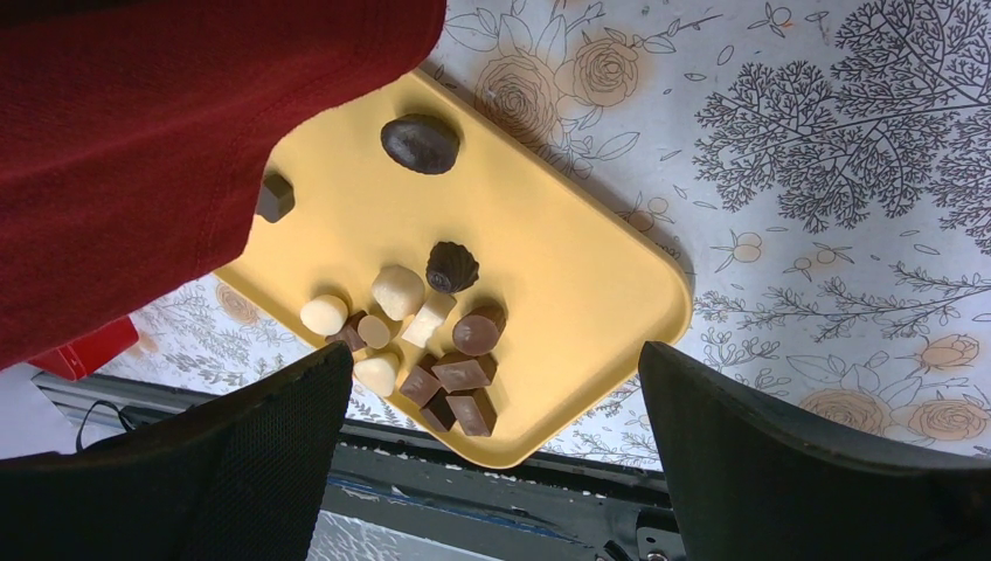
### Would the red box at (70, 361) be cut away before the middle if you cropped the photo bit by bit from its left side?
yes

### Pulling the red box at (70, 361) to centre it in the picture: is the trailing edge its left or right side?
left

